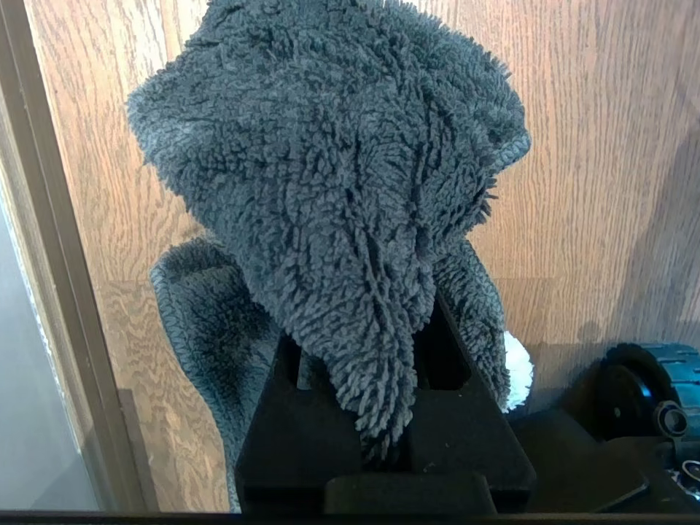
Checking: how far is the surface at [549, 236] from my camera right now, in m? 0.51 metres
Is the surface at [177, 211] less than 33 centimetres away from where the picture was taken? no
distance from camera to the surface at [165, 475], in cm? 62 centimetres
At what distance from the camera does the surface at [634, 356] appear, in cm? 51 centimetres
